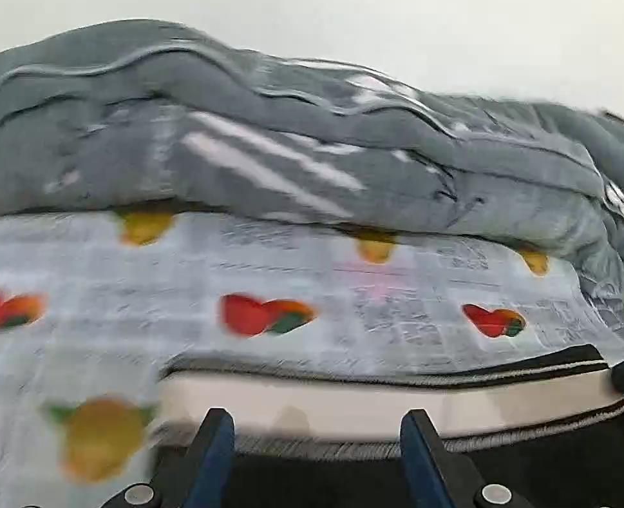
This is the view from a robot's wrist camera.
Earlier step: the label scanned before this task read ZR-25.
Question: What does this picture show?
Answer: Two gripper fingers are over a black cloth with a pale band, lying on a fruit-print sheet with a bunched-up grey quilted cover behind it.

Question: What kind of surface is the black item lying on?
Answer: A fruit-patterned sheet.

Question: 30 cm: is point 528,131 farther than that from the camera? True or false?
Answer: True

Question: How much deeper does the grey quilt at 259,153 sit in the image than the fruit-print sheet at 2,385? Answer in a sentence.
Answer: The camera's distance to the grey quilt at 259,153 is greater than its distance to the fruit-print sheet at 2,385 by 16.4 cm.

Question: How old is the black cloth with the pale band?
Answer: Can't tell from the photo.

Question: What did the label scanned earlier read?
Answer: ZR-25

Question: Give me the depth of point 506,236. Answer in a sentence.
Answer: The estimated depth of point 506,236 from the camera is 48.0 cm.

